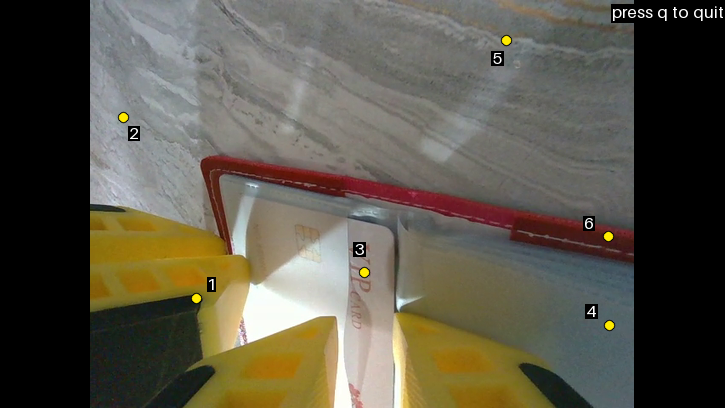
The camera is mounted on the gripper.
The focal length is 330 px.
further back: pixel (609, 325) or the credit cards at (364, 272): credit cards at (364, 272)
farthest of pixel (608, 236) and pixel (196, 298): pixel (196, 298)
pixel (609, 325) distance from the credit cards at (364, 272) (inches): 2.2
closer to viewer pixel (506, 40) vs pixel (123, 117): pixel (506, 40)
